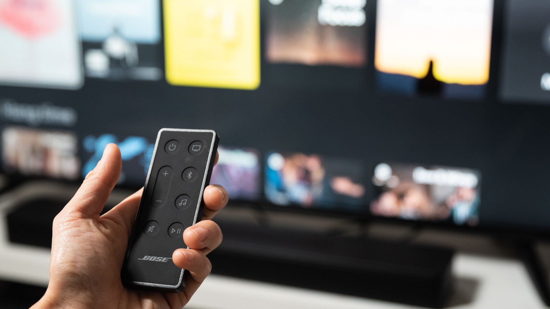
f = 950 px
Q1. Say the depth of the black soundbar at <336, 264>. I need it in meters.
A1. ~1.35 metres

